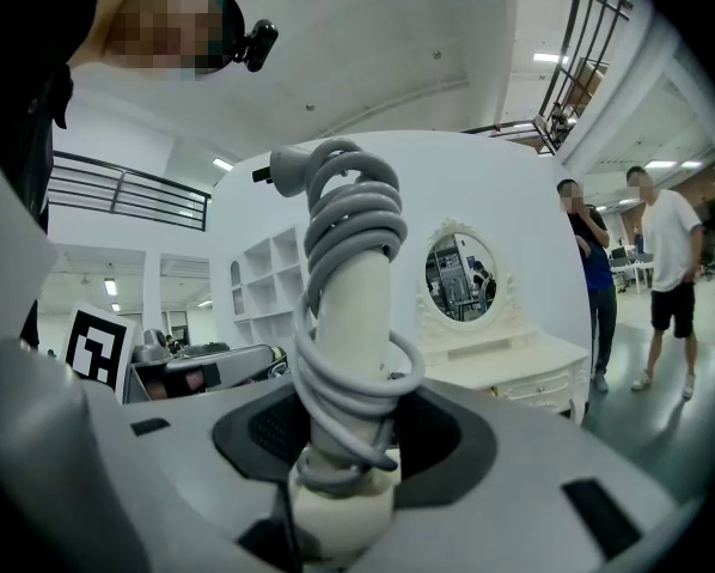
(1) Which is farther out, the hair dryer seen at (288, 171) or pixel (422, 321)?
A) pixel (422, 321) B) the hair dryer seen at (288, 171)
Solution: A
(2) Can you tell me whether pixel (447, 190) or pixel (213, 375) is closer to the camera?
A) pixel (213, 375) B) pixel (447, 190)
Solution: A
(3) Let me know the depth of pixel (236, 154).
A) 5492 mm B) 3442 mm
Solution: B
